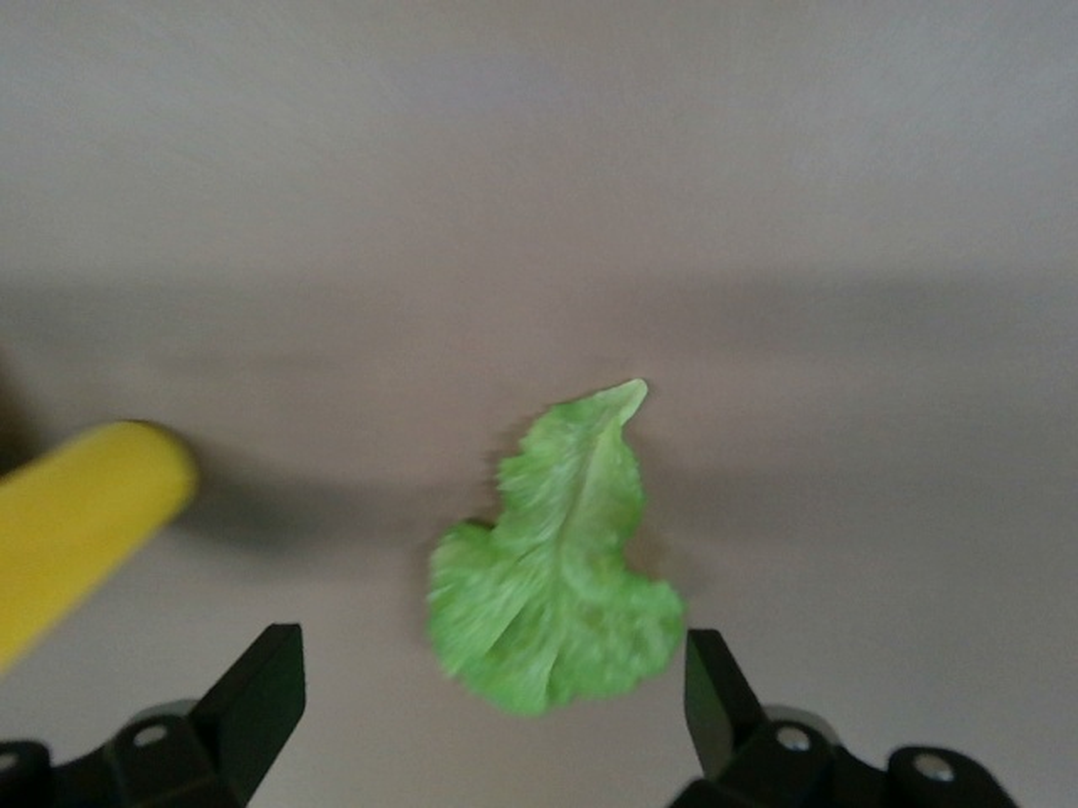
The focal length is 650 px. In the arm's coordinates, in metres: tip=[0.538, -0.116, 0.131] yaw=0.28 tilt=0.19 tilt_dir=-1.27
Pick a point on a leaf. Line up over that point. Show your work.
Leaf: pixel (556, 563)
Going straight down, the gripper lands at: (513, 461)
Gap right in the image ≈ 0.018 m
Gap up in the image ≈ -0.045 m
Image right, in the arm's axes = (cos(yaw), sin(yaw)) = (cos(0.28), sin(0.28)) = (0.961, 0.276)
Image up, in the arm's axes = (-sin(yaw), cos(yaw)) = (-0.276, 0.961)
Move = gap right × image right + gap up × image up = 0.018 × (0.961, 0.276) + (-0.045) × (-0.276, 0.961) = (0.030, -0.038) m
New position = tip + move = (0.538, -0.116) + (0.030, -0.038) = (0.568, -0.154) m
Length of the move = √(0.030² + (-0.038)²) = 0.048 m
Lined up before the move (within 0.02 m)? 0.048 ≥ 0.02, so no
